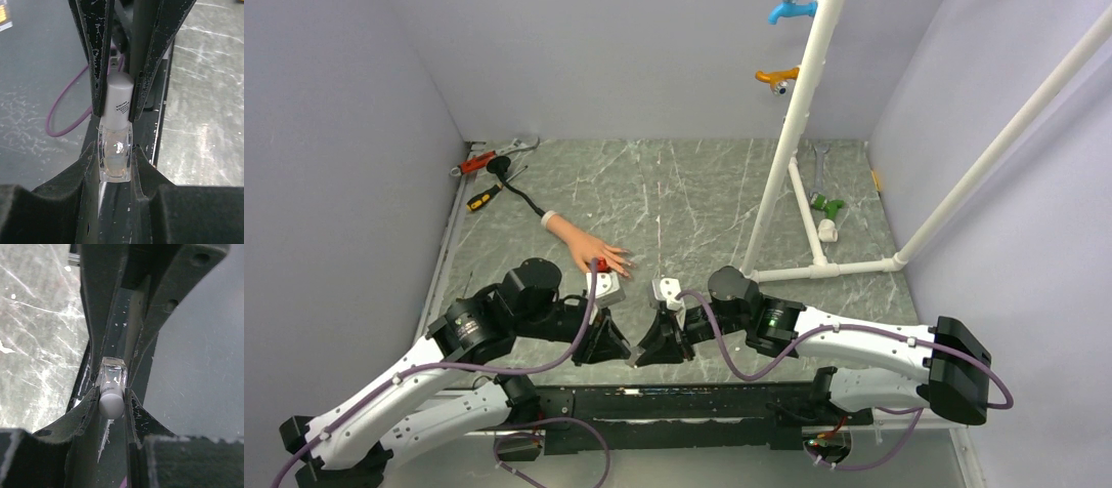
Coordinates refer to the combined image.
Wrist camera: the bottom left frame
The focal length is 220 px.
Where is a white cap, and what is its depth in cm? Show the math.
Pixel: (111, 400)
Endpoints: (111, 393), (111, 419)
Size in pixels = 419 - 393 = 26 px
Physical size ≈ 1.4 cm
Distance = focal length × physical size / size in pixels = 220 × 1.4 / 26 = 11.8 cm
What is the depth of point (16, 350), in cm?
33.6
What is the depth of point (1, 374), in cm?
32.3
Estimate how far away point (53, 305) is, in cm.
36.7
